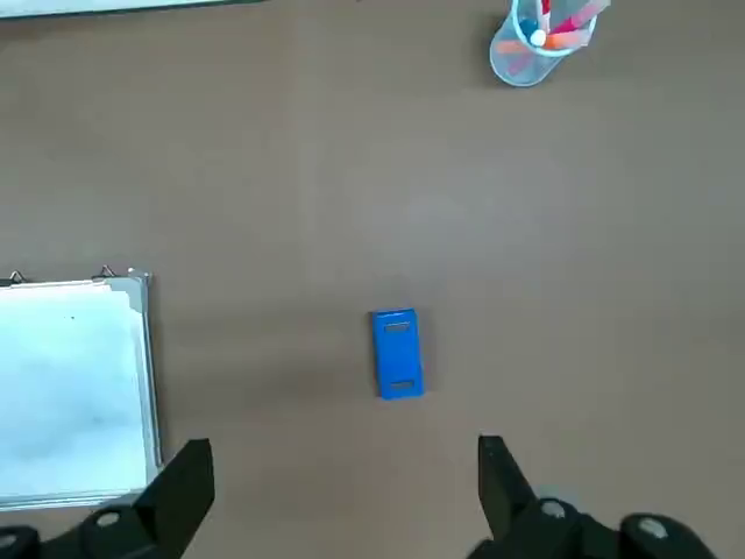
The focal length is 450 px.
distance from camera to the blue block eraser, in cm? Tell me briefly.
I'd say 54.6cm.
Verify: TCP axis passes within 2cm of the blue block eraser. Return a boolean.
False
